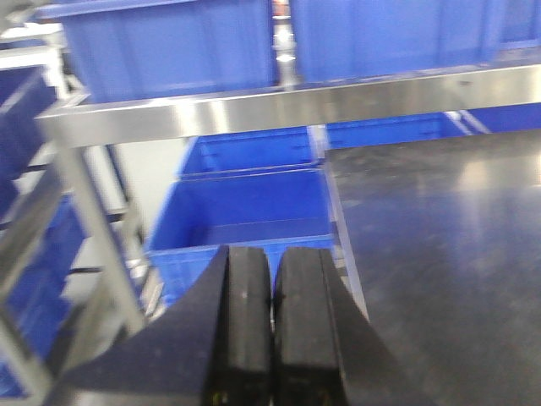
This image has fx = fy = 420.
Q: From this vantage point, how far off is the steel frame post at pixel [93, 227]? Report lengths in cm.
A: Roughly 79 cm from the viewpoint.
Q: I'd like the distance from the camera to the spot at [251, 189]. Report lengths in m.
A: It's 1.20 m away.
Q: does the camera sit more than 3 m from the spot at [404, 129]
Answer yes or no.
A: No
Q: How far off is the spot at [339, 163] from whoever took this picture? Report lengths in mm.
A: Roughly 631 mm.
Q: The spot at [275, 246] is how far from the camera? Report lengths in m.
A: Depth: 0.98 m.
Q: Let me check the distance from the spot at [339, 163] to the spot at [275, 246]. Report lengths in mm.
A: ~404 mm
